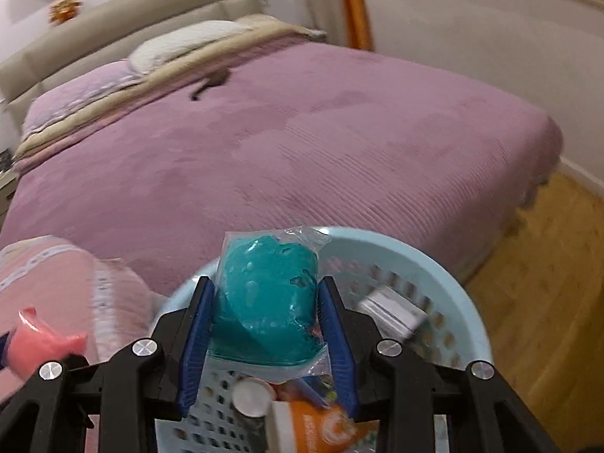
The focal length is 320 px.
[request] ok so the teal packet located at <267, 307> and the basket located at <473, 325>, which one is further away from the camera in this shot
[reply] the basket
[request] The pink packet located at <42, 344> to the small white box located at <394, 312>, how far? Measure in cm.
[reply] ~26.1 centimeters
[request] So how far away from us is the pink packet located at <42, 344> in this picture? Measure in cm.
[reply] ~12.6 centimeters
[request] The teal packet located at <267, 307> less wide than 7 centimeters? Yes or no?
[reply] yes
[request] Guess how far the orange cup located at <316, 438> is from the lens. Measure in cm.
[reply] ~27.2 centimeters
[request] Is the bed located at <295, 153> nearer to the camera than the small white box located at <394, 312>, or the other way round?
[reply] the small white box
